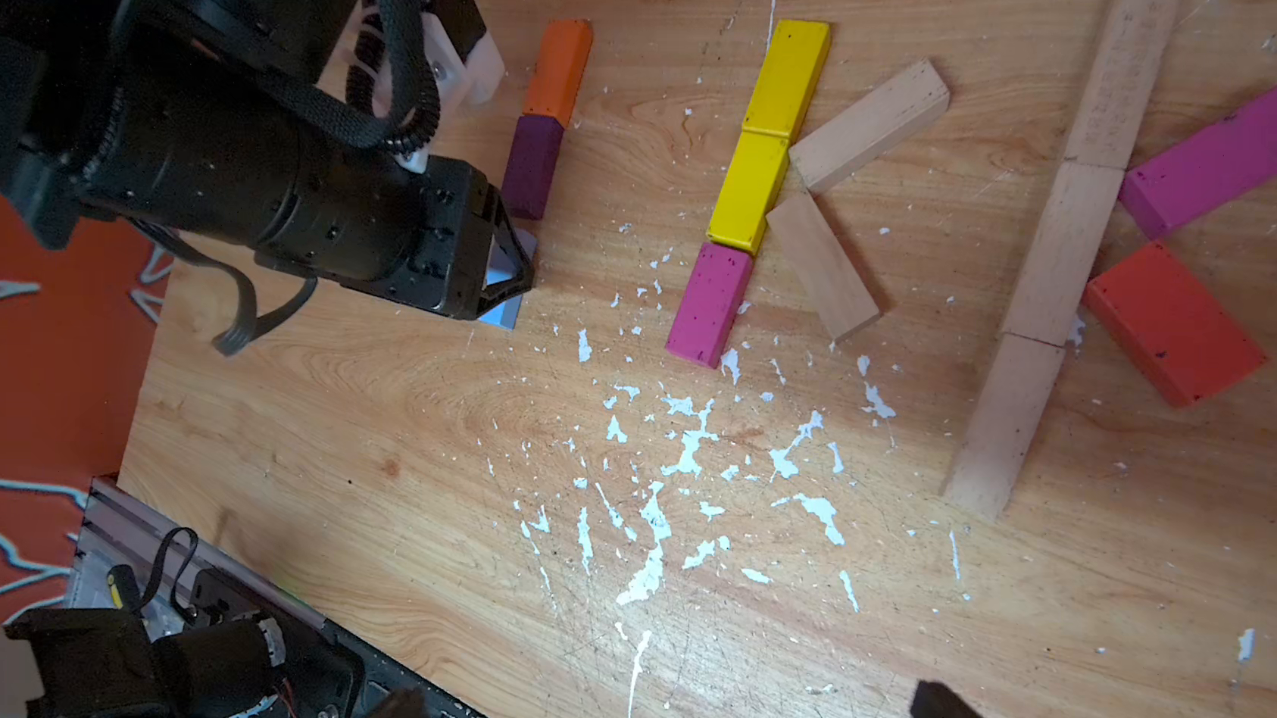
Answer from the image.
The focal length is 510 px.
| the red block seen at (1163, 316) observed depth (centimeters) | 21.0 |
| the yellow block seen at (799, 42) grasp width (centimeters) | 3.1 |
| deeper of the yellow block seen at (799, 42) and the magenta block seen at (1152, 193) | yellow block |
